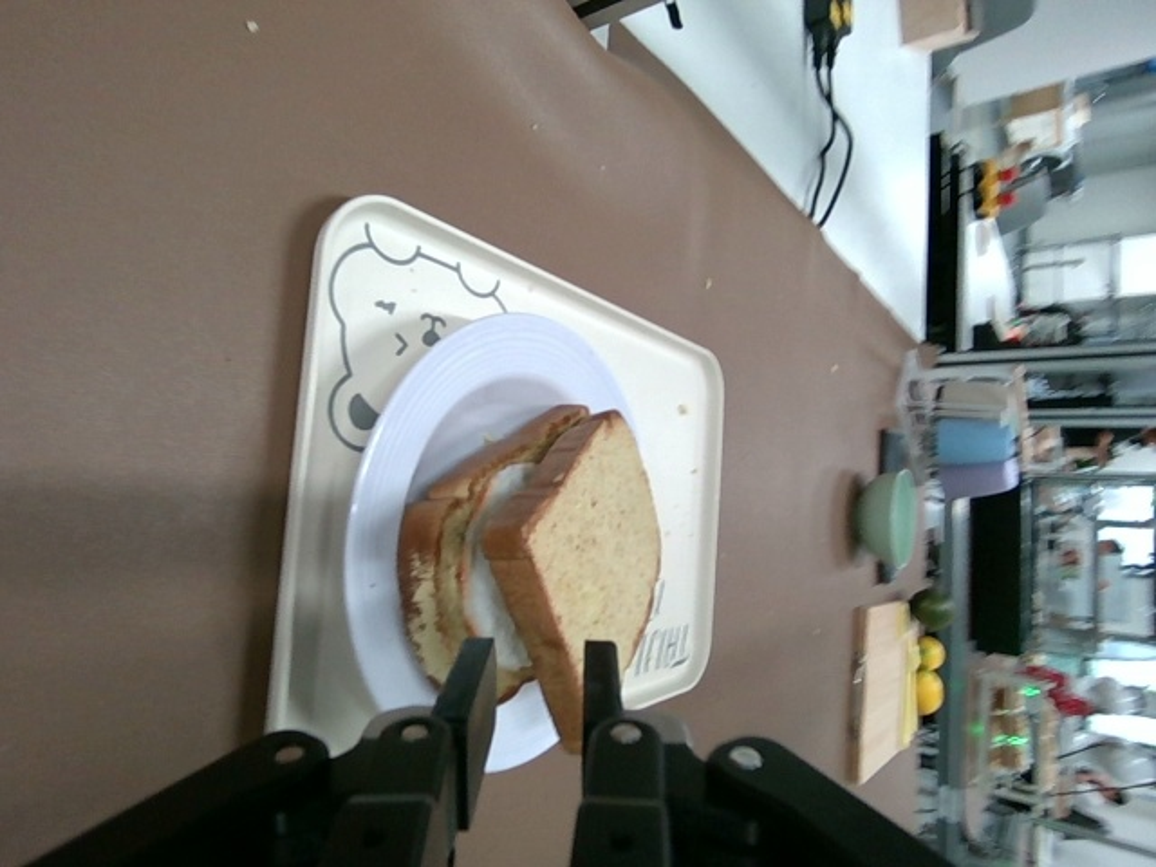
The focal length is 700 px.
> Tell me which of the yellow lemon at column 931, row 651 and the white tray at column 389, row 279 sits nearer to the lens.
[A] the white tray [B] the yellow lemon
[A]
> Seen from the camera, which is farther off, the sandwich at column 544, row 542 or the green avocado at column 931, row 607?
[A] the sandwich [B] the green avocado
[B]
